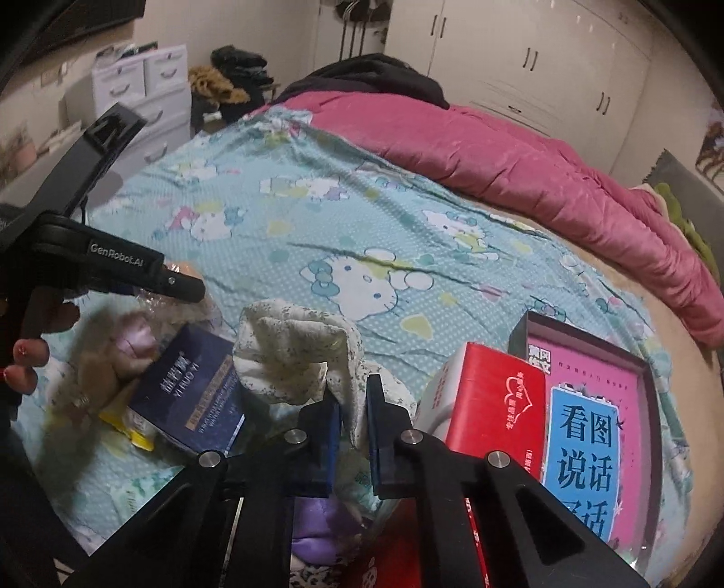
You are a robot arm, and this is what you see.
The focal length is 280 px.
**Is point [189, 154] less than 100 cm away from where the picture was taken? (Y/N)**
Y.

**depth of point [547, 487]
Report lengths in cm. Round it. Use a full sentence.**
The depth of point [547, 487] is 16 cm.

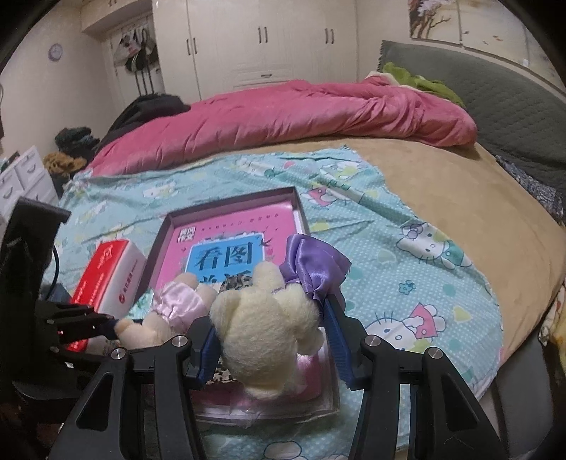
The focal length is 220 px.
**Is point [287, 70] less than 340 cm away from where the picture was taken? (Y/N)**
Y.

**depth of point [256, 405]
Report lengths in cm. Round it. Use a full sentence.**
The depth of point [256, 405] is 15 cm.

